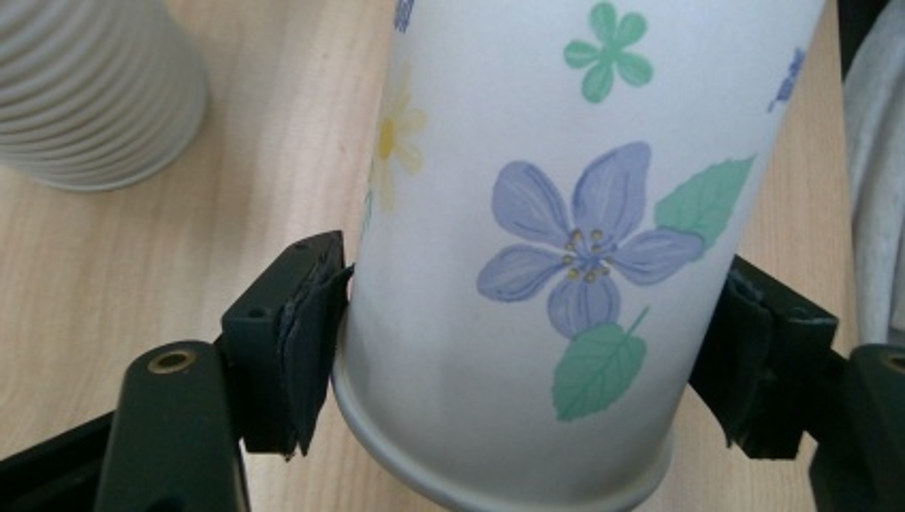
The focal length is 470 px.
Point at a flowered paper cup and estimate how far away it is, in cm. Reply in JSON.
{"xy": [583, 114], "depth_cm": 5.2}
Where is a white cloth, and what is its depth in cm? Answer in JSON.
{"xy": [876, 80], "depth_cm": 20.8}
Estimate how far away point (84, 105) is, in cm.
12.3
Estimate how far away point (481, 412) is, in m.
0.07
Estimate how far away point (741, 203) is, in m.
0.06
